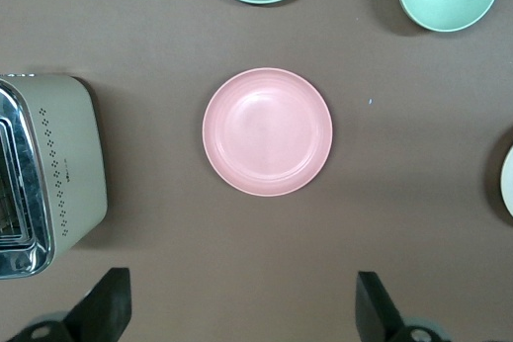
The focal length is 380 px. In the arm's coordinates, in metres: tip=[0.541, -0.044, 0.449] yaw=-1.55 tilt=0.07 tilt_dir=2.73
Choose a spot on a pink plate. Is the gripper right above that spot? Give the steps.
Pink plate: pixel (267, 131)
Going straight down, the gripper lands at: (270, 143)
Offset right in the image ~ -0.005 m
Offset up in the image ~ 0.018 m
Image right, in the arm's axes = (cos(yaw), sin(yaw)) = (cos(-1.55), sin(-1.55)) = (0.021, -1.000)
Image up, in the arm's axes = (-sin(yaw), cos(yaw)) = (1.000, 0.021)
Move = offset right * image right + offset up * image up = -0.005 * (0.021, -1.000) + 0.018 * (1.000, 0.021) = (0.018, 0.005) m
New position = tip + move = (0.541, -0.044) + (0.018, 0.005) = (0.559, -0.039) m
Distance to move = sqrt(0.018**2 + 0.005**2) = 0.019 m
Lined up (within 0.02 m)? 0.019 < 0.02, so yes
